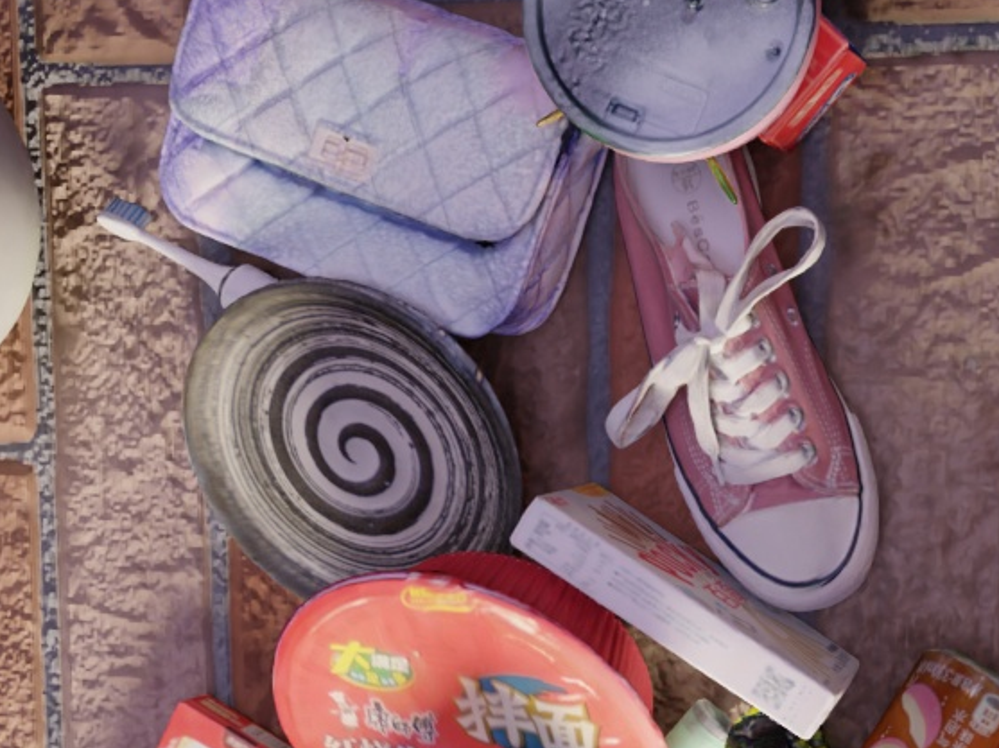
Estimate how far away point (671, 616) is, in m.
0.727
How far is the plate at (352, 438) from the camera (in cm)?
77.9
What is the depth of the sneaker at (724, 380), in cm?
72.0
